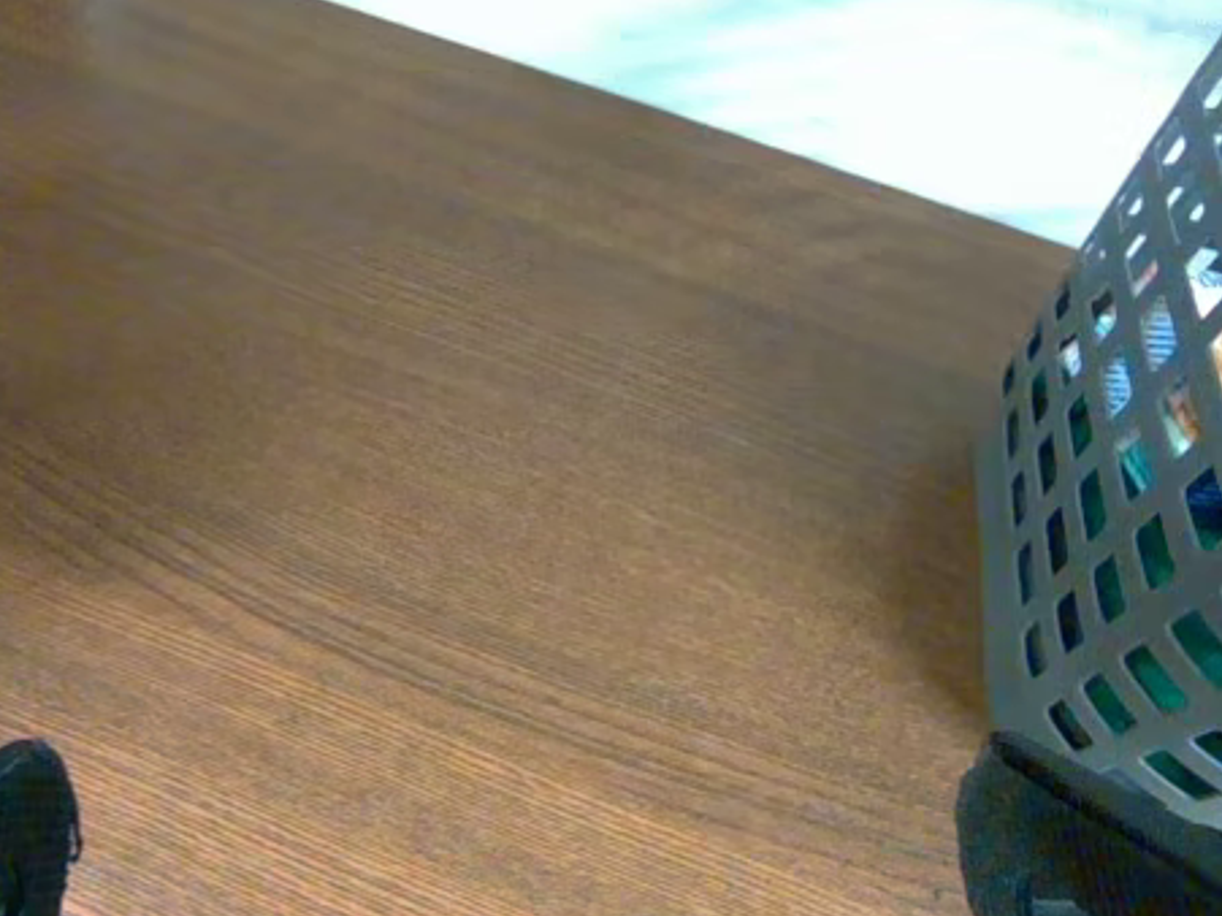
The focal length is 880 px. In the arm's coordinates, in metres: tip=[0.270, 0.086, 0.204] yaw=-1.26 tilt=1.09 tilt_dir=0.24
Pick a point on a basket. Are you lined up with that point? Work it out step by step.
Basket: pixel (1193, 445)
Going straight down, the gripper lands: below the image
Offset right in the image: about 0.198 m
Offset up in the image: about 0.122 m
Image right, in the arm's axes = (cos(yaw), sin(yaw)) = (cos(-1.26), sin(-1.26)) = (0.306, -0.952)
Image up, in the arm's axes = (-sin(yaw), cos(yaw)) = (0.952, 0.306)
Move = offset right * image right + offset up * image up = 0.198 * (0.306, -0.952) + 0.122 * (0.952, 0.306) = (0.177, -0.151) m
Target = tip + move = (0.270, 0.086) + (0.177, -0.151) = (0.447, -0.065) m
Length of the move = sqrt(0.177^2 + (-0.151)^2) = 0.233 m
Lined up (within 0.02 m)? 0.233 >= 0.02, so no
